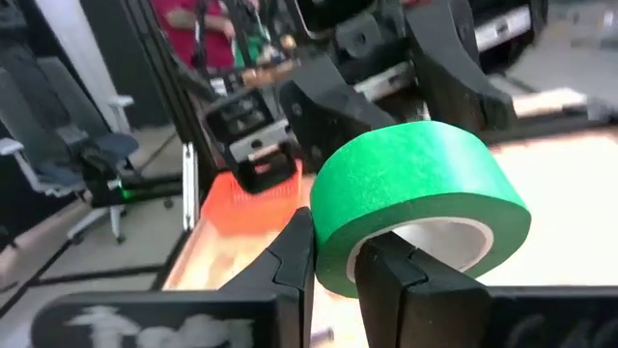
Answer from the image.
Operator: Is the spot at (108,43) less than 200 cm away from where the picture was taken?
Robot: No.
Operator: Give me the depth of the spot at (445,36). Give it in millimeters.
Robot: I'd estimate 130 mm.
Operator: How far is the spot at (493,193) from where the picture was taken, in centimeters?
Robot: The depth is 7.9 cm.
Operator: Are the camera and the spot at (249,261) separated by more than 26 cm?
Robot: Yes.
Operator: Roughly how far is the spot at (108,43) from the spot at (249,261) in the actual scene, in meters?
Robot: Approximately 3.868 m.
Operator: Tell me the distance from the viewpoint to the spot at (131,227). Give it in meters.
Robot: Somewhere near 2.335 m.
